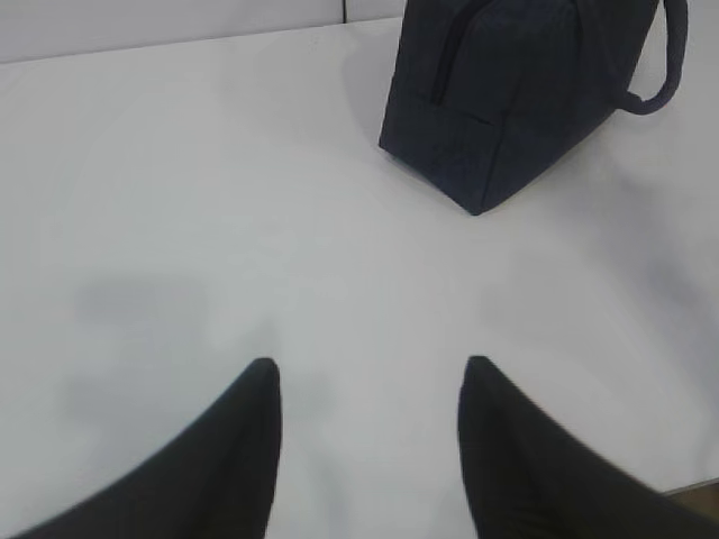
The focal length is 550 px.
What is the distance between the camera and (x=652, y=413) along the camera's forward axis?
330 mm

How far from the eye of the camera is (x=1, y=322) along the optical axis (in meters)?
0.376

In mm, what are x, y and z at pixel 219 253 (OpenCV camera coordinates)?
(-106, 1, 420)

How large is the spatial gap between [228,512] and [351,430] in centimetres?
25.4

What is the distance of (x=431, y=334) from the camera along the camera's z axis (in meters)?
0.371

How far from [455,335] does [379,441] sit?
91 millimetres

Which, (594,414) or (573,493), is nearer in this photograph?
(573,493)

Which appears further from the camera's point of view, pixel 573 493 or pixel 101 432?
pixel 101 432

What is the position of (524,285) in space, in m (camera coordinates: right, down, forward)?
(0.119, 0.025, 0.399)

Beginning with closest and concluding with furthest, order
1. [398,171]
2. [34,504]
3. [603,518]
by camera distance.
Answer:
[603,518] < [34,504] < [398,171]

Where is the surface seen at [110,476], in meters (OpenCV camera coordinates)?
(-0.137, 0.124, 0.306)

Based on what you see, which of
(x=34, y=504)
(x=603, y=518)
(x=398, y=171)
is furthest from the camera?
(x=398, y=171)

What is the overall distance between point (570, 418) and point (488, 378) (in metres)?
0.257

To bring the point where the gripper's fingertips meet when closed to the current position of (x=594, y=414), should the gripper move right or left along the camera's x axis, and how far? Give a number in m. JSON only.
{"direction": "right", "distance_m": 0.137}

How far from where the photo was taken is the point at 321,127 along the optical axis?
1.761 feet

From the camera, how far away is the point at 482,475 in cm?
9.9

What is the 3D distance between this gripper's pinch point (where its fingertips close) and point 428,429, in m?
0.219

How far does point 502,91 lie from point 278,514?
29.5 centimetres

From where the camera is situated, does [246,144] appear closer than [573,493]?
No

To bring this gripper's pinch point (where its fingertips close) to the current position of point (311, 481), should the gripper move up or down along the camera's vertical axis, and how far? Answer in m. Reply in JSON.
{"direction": "down", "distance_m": 0.091}

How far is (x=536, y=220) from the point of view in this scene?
1.466ft

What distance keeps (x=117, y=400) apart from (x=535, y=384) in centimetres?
25.5

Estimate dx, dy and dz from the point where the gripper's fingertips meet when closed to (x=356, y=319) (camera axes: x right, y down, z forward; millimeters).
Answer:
(-5, 11, 259)

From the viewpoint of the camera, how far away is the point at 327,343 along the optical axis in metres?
0.365

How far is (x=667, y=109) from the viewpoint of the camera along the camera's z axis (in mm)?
558

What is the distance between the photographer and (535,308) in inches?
15.15

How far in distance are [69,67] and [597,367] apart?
1.945ft
